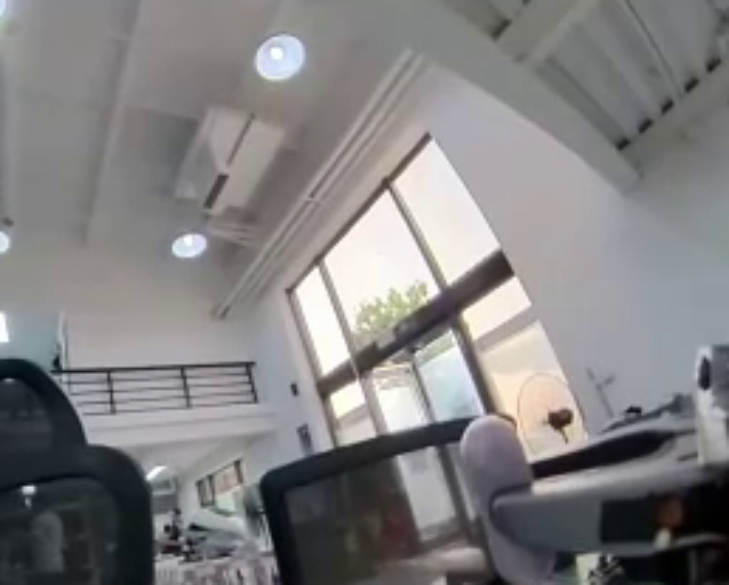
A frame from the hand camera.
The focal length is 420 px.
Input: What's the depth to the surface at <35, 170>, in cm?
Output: Somewhere near 428.6 cm.
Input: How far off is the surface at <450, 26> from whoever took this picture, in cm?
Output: Depth: 176.2 cm.
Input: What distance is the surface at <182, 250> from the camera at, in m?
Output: The surface at <182, 250> sits about 5.676 m away.
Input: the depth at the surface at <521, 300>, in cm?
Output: I'd say 447.6 cm.
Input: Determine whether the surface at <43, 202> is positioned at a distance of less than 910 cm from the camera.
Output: Yes
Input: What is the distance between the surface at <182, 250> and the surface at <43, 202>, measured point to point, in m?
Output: Somewhere around 2.068 m.
